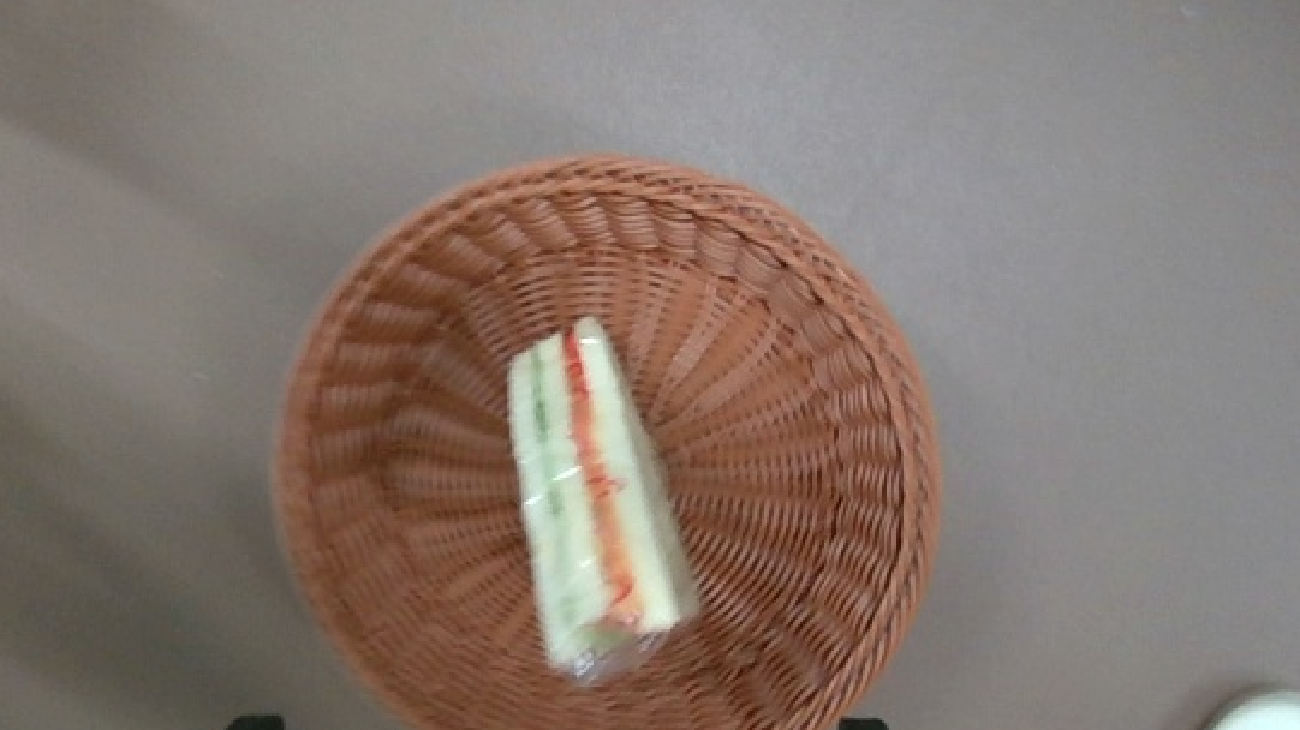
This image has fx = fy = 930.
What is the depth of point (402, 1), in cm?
42.4
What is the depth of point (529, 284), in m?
0.43
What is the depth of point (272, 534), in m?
0.48
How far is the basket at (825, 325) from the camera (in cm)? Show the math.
True span ≈ 28.7 cm
Opposite edges: (389, 700), (836, 253)
Span in the image = sqrt((836 - 389)^2 + (700 - 253)^2) = 632 px
Distance = focal length * true span / span in the image = 930 * 28.7 / 632 = 42.2 cm
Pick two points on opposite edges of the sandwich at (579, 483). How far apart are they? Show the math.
True span ≈ 14.8 cm
Opposite edges: (538, 342), (633, 664)
Span in the image = sqrt((633 - 538)^2 + (664 - 342)^2) = 336 px
